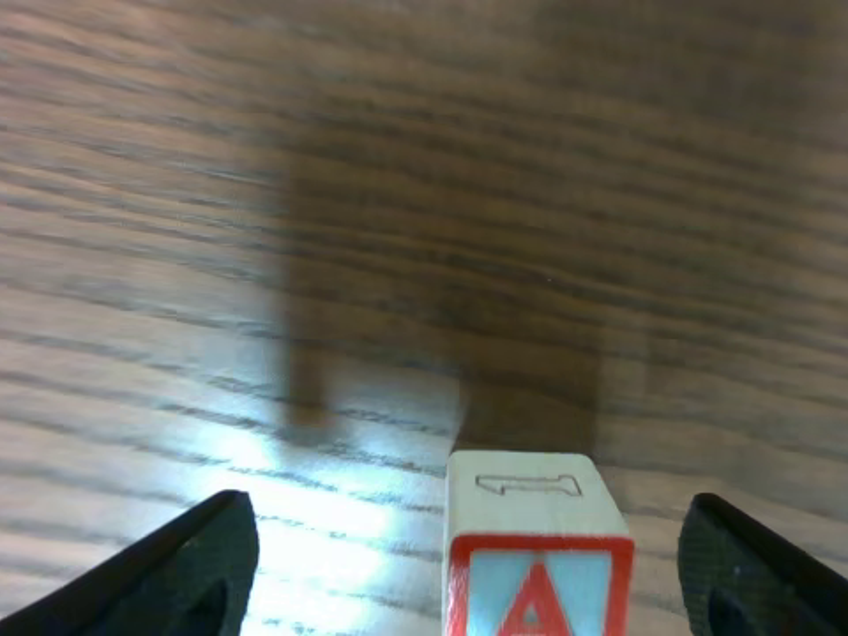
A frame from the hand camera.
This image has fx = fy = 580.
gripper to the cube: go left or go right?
Pretty sure it's right.
